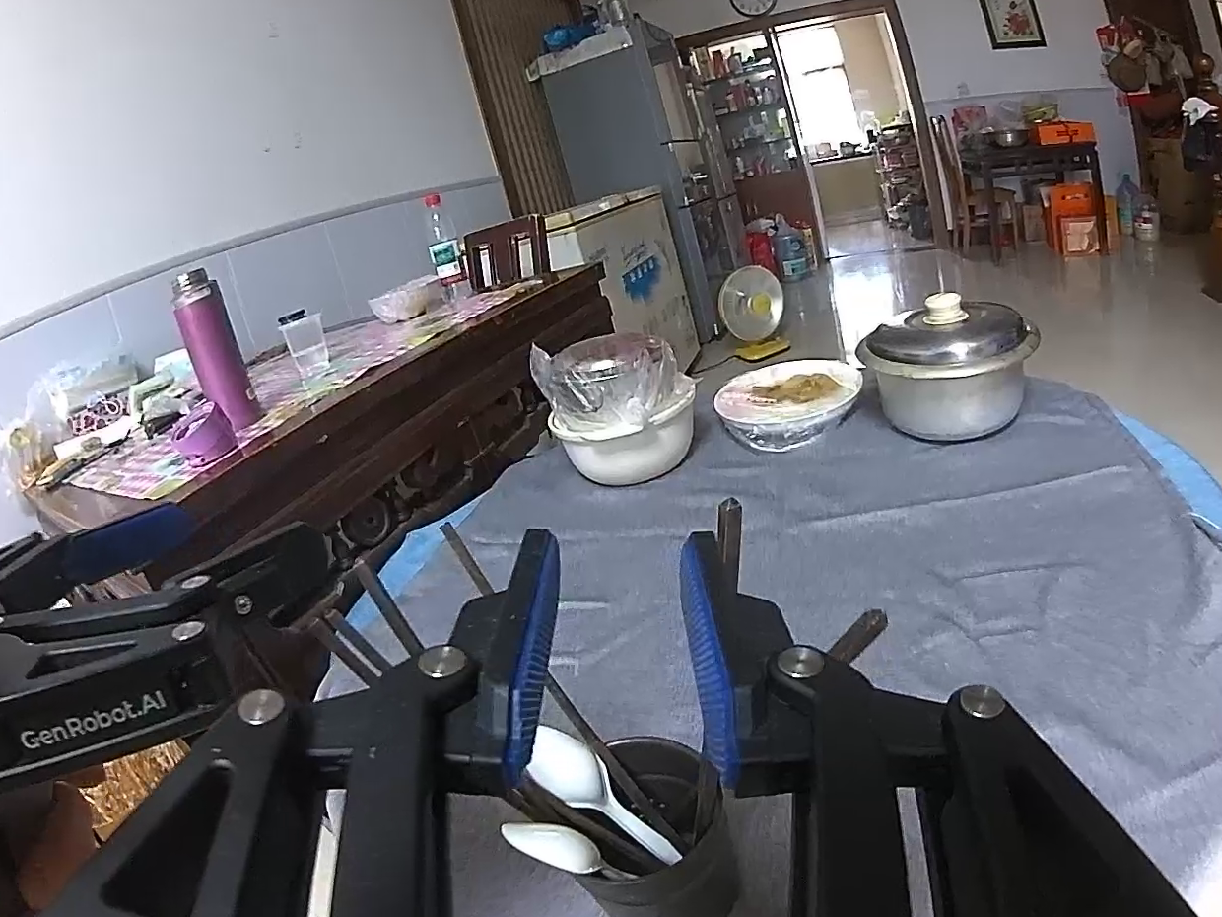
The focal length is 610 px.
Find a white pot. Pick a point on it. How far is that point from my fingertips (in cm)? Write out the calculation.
Where the fingertips would meet: at (617, 555), depth ≈ 12.9 cm
White pot: at (643, 456), depth ≈ 67.1 cm
Forward = object depth - fingertip depth = 67.1 - 12.9 = 54.2 cm
Right of the fingertips ≈ 3.3 cm
Down from the fingertips ≈ 3.9 cm
Straight-line distance = √(forward² + right² + down²) = √(54.2² + 3.3² + 3.9²) = 54.4 cm
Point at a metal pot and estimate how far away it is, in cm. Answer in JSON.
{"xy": [949, 362], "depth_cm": 54.0}
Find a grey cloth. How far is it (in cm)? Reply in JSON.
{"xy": [1037, 562], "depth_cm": 37.0}
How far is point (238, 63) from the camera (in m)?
1.384
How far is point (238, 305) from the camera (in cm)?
141.9
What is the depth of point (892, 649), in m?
0.356
